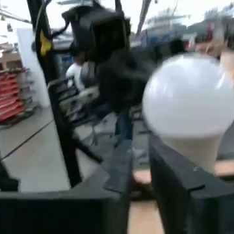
By my estimate, the bulb at column 190, row 97 is 0.112 m from the camera.
By my estimate, the spot at pixel column 114, row 67 is 0.227 m from the camera.
By my estimate, the spot at pixel column 164, row 164 is 0.080 m from the camera.
By my estimate, the spot at pixel column 194, row 119 is 0.113 m from the camera.
By my estimate, the spot at pixel column 180, row 190 is 0.067 m from the camera.
By my estimate, the spot at pixel column 14, row 11 is 4.489 m from the camera.
